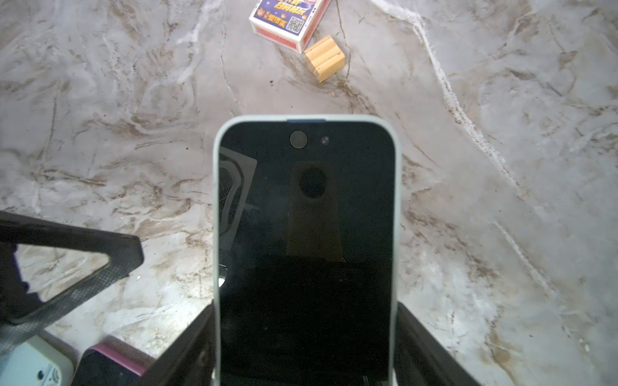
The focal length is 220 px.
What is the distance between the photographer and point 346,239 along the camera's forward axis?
84 millimetres

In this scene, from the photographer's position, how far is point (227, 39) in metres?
0.241

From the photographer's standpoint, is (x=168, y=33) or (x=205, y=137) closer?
(x=205, y=137)

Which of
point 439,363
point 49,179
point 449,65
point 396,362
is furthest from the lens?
point 49,179

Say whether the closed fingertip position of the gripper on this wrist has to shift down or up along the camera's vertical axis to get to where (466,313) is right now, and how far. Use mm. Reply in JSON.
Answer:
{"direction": "down", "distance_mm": 45}

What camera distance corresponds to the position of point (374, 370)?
3.34 inches

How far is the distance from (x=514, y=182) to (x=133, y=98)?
390 mm

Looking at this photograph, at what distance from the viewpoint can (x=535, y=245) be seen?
18.2cm

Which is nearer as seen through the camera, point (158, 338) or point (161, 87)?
point (158, 338)

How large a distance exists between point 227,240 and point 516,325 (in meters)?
0.236

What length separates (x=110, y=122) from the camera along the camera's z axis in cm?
23.9

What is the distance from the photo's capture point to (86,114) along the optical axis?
24.4 centimetres

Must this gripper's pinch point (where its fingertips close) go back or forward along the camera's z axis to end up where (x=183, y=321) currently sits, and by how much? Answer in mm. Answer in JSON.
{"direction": "forward", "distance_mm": 107}

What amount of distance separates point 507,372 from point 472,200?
0.128 metres

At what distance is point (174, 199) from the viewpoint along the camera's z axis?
0.219m

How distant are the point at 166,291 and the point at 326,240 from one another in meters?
0.199

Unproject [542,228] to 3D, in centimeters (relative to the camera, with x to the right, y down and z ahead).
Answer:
(20.2, 3.0, 18.3)

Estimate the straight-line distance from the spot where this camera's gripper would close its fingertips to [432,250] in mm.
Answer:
147

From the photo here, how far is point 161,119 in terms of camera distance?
23.4 cm

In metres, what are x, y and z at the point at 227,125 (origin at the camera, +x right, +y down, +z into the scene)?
(-0.030, -0.024, 0.084)

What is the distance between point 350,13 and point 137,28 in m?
0.246

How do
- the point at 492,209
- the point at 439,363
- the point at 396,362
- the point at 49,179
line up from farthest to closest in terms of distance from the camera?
the point at 49,179, the point at 492,209, the point at 396,362, the point at 439,363

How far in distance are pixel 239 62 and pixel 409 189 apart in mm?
213

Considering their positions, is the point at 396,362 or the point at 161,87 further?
the point at 161,87

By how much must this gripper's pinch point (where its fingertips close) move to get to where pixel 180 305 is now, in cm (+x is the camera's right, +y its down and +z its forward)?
(-11.5, 5.0, 10.9)

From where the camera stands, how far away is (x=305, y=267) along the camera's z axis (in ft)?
0.280

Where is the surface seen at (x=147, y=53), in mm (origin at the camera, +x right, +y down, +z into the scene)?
(-180, -147, 248)
